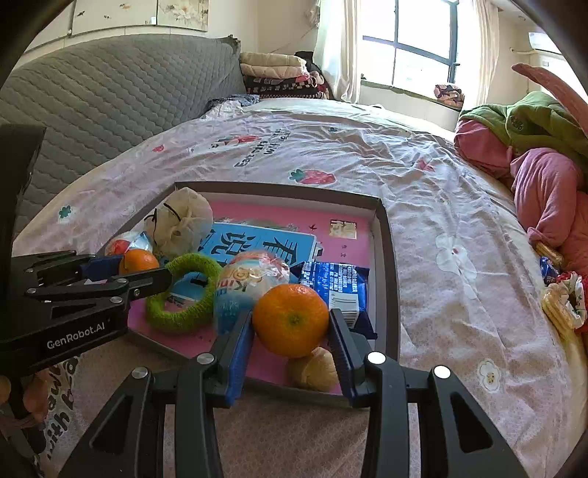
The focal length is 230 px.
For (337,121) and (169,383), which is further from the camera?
(337,121)

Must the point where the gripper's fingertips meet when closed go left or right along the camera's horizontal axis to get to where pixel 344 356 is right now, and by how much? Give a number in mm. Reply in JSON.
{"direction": "right", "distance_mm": 20}

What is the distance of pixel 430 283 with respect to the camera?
7.72 inches

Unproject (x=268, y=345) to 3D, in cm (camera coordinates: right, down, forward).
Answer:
(-1.1, 4.3, 10.6)

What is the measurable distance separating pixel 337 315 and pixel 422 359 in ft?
0.331

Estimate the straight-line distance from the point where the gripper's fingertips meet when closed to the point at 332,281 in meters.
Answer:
0.049

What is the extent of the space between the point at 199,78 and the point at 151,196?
3.655 feet

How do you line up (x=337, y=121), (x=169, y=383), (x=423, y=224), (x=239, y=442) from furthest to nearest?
1. (x=337, y=121)
2. (x=423, y=224)
3. (x=239, y=442)
4. (x=169, y=383)

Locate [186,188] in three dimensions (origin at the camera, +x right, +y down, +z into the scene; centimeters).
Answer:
(-12.2, -7.9, 23.3)

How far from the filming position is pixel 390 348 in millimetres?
129

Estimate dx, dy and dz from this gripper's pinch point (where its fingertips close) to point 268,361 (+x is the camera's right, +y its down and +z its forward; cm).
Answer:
(-1.8, 3.6, 1.6)

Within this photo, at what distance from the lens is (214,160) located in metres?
0.415

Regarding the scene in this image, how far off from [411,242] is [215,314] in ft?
0.743

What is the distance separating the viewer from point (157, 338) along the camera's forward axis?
0.505ft

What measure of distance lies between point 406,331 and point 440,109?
116.38 inches

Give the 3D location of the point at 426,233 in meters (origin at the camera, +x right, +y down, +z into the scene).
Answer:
(0.175, -0.031, 0.255)

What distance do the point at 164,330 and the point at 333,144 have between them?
20.17 inches

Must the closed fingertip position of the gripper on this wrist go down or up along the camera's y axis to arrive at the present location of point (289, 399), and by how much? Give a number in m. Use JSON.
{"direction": "down", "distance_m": 0.054}

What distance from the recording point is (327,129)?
55.9 cm

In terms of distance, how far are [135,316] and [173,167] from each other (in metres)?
0.353

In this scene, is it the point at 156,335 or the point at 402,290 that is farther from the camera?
the point at 402,290

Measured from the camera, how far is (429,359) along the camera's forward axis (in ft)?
0.467

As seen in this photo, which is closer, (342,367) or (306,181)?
(342,367)

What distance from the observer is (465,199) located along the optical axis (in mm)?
326

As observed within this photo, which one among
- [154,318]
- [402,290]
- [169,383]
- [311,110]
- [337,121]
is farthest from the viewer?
[311,110]

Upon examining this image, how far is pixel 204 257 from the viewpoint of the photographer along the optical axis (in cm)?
18.8

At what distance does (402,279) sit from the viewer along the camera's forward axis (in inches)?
8.06
